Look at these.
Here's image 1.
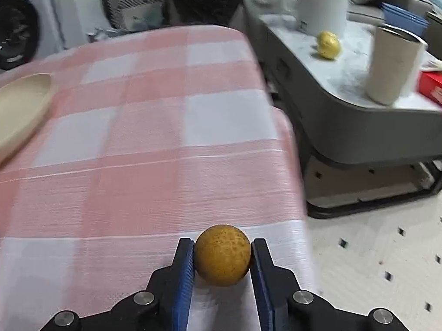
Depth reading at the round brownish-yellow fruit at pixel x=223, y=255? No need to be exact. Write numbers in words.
ten centimetres
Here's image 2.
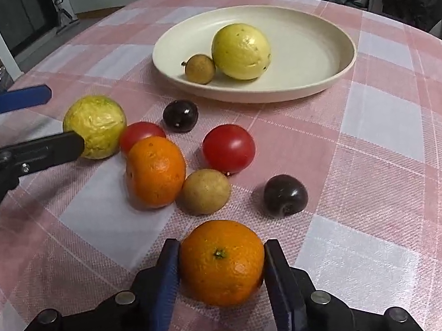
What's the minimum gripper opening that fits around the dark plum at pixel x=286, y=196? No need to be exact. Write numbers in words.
two centimetres
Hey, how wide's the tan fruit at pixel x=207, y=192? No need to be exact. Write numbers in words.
two centimetres
